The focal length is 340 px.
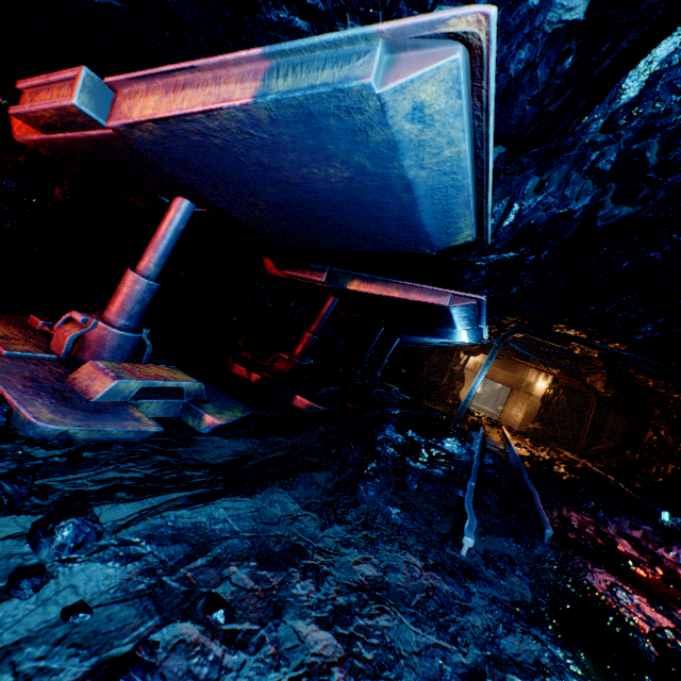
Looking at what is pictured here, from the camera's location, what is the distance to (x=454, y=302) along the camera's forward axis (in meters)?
3.93

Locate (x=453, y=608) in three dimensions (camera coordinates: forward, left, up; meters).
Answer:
(1.91, -0.64, -1.50)

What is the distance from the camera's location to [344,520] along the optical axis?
2.30 m

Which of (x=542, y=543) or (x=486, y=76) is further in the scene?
(x=542, y=543)

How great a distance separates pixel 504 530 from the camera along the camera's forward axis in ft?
11.3

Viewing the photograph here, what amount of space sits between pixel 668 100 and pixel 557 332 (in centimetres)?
824

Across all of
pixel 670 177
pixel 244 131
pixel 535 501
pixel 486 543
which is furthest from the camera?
pixel 535 501

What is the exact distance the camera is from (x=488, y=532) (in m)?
3.20

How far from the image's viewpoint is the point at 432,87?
1271 millimetres

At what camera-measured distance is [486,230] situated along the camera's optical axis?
7.89ft

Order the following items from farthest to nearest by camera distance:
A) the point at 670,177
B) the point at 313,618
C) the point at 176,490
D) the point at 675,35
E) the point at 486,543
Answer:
the point at 486,543 > the point at 670,177 > the point at 675,35 > the point at 176,490 > the point at 313,618

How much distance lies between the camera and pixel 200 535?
163 cm

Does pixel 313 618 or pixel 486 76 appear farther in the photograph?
pixel 313 618

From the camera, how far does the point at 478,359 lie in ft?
70.8

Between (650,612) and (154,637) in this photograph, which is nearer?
(154,637)

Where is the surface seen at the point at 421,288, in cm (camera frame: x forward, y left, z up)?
(404, -97, 61)

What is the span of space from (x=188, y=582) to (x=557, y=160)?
370cm

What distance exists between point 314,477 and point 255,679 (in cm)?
161

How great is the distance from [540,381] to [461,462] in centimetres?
1738

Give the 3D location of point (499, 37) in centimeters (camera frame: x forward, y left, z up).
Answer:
(139, -65, 123)

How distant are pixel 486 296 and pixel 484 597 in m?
4.86

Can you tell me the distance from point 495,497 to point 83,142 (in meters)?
5.48

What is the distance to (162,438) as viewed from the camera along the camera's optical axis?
2289mm
